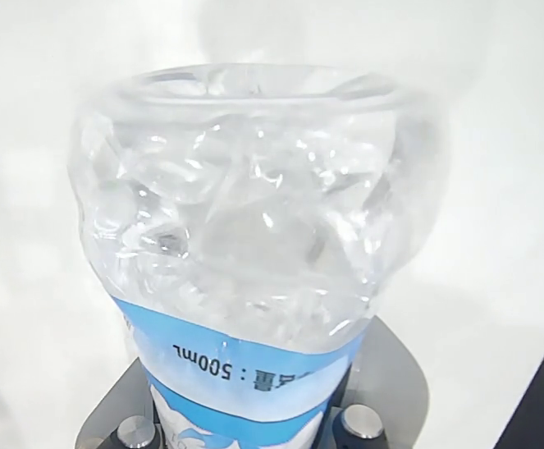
> Give me the range from the camera to the spot at pixel (89, 387).
It's 0.176 m away.
> I'd like the distance from the camera to the spot at pixel (74, 428).
I'd estimate 0.189 m.
> From this vantage point, how far off is the spot at pixel (3, 370)?
Maybe 0.171 m.
> Who is nearer to the camera, the spot at pixel (364, 40) or the spot at pixel (91, 270)?
The spot at pixel (364, 40), I think.
> If I'm looking through this camera, how far away is the spot at pixel (80, 258)?
It's roughly 0.146 m from the lens.
> What is the direct line distance between the spot at pixel (3, 370) and the spot at pixel (91, 270)?
Estimated: 0.088 m.
> For the log: distance between the spot at pixel (364, 40) and the spot at pixel (80, 258)?
Roughly 0.120 m.
> How far does the camera sit from the spot at pixel (50, 159)?
Approximately 0.130 m.
